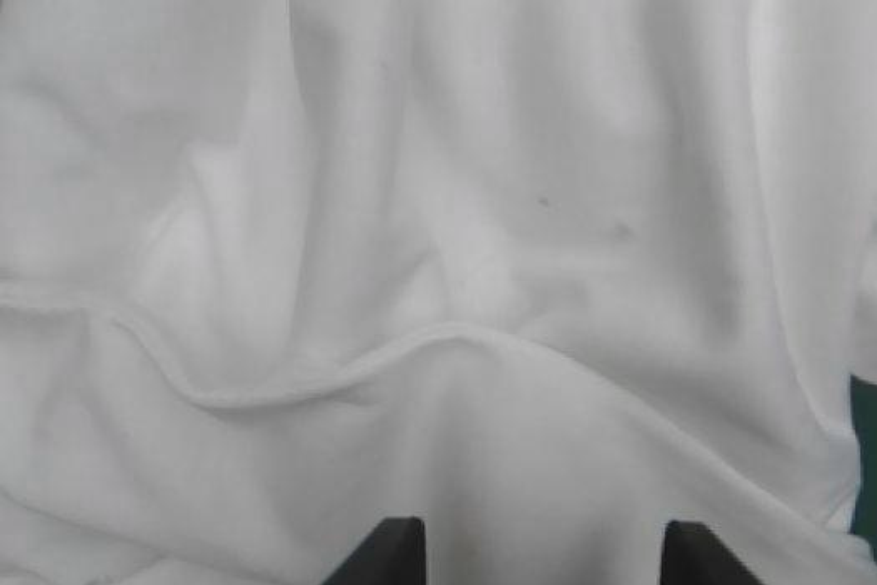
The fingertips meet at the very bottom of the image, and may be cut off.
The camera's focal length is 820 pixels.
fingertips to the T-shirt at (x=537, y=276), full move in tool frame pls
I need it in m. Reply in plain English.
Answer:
Head 0.001 m left, 0.030 m up and 0.062 m forward.
